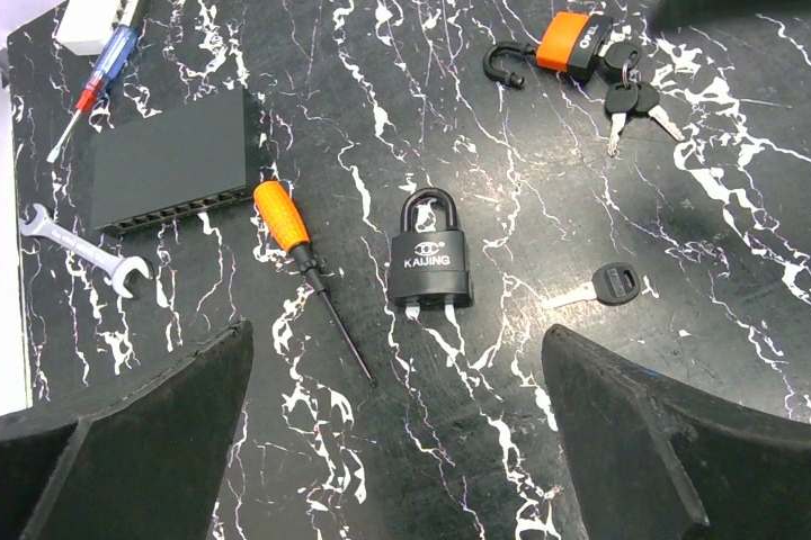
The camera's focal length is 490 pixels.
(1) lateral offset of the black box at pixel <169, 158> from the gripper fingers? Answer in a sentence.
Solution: The lateral shift required before the jaws line up with the black box at pixel <169, 158> is 0.202 m left.
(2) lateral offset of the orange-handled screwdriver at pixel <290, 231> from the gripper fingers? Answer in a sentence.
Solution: The lateral shift required before the jaws line up with the orange-handled screwdriver at pixel <290, 231> is 0.085 m left.
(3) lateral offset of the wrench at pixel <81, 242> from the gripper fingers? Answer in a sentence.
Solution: The lateral shift required before the jaws line up with the wrench at pixel <81, 242> is 0.300 m left.
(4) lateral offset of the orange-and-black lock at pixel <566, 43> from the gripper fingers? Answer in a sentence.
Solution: The lateral shift required before the jaws line up with the orange-and-black lock at pixel <566, 43> is 0.121 m right.
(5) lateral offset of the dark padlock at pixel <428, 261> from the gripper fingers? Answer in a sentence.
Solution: The lateral shift required before the jaws line up with the dark padlock at pixel <428, 261> is 0.019 m right.
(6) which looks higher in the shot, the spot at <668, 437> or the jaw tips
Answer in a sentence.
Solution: The jaw tips are higher in the shot.
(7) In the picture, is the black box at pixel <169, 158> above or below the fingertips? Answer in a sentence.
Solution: In the picture, the black box at pixel <169, 158> is above the fingertips.
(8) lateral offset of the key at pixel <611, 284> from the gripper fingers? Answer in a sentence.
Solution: The lateral shift required before the jaws line up with the key at pixel <611, 284> is 0.138 m right.
